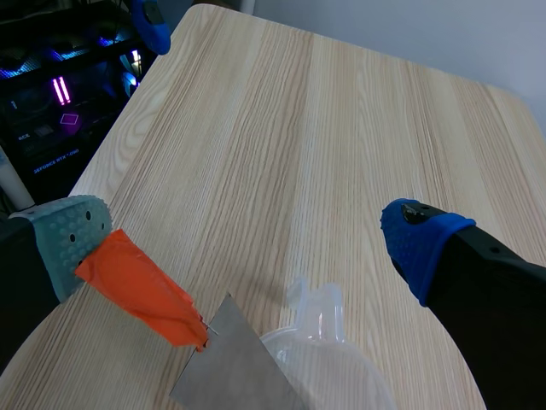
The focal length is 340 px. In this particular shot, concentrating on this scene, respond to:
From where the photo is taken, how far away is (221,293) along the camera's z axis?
0.27 m

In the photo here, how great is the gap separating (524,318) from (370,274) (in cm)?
25.8

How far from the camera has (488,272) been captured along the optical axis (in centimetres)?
7.3

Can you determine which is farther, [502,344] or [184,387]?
[184,387]

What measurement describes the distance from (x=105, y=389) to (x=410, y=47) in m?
0.73

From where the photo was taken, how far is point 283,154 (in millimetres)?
382

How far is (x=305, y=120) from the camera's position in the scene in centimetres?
42.4

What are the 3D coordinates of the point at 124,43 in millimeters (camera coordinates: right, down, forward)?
(-392, -407, 845)

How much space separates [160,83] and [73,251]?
14.21 inches

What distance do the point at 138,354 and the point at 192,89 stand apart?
1.000ft

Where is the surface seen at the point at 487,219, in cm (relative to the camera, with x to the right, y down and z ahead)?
(24.8, 1.9, 39.2)

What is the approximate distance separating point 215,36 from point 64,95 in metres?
0.59

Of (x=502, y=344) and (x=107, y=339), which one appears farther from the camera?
(x=107, y=339)

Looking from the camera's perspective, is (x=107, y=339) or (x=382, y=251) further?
(x=382, y=251)

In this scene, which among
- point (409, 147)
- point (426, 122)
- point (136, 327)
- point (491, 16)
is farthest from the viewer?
point (491, 16)

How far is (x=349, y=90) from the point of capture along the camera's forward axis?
1.580ft

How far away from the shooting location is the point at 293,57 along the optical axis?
0.50 meters

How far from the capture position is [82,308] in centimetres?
24.5

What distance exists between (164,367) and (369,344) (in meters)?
0.16

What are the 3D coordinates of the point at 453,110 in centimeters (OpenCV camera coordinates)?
(27.1, -14.3, 51.3)

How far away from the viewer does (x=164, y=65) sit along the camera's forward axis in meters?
0.43

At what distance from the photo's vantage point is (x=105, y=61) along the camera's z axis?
0.84 metres

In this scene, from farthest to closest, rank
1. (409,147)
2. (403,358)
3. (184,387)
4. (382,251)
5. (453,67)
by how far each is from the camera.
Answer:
(453,67) → (409,147) → (382,251) → (403,358) → (184,387)
